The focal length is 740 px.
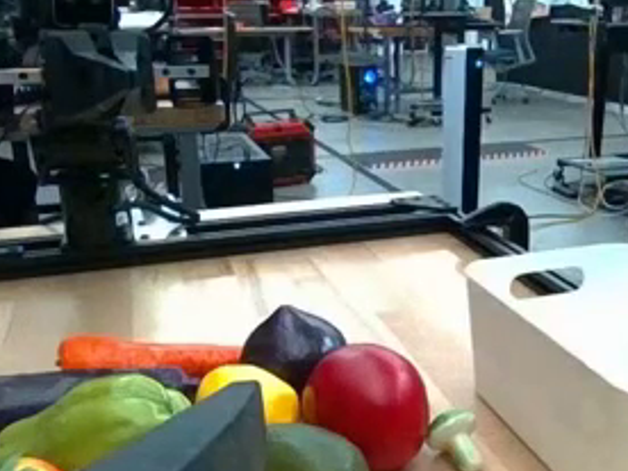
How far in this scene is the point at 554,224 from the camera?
12.292 feet

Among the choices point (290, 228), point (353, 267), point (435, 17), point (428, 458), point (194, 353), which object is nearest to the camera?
point (428, 458)

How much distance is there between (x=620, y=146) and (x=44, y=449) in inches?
191.16

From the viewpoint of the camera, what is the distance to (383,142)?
4771 millimetres

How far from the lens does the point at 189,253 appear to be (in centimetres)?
78.7

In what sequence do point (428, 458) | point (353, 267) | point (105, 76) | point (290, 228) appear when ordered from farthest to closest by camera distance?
point (290, 228)
point (353, 267)
point (105, 76)
point (428, 458)

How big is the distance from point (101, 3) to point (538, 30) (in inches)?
184.15

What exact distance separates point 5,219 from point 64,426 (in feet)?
6.80

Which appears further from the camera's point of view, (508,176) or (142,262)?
(508,176)

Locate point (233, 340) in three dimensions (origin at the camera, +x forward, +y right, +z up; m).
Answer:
(0.580, -0.061, -0.081)

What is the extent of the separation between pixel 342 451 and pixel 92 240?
0.48m

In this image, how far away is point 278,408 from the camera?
1.302 ft

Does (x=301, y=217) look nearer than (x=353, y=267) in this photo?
No

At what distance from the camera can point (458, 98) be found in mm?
3478

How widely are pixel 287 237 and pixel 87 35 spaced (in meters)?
0.33

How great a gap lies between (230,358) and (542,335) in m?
0.20

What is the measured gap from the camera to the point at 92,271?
0.76 metres

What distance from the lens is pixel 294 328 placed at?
0.46 m

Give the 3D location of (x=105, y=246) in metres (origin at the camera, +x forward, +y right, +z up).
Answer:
(0.759, -0.202, -0.012)

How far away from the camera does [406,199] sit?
0.92 m

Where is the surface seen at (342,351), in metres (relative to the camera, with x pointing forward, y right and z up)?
(0.403, 0.016, -0.063)

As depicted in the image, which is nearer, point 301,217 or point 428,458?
point 428,458

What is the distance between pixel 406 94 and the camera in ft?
17.30
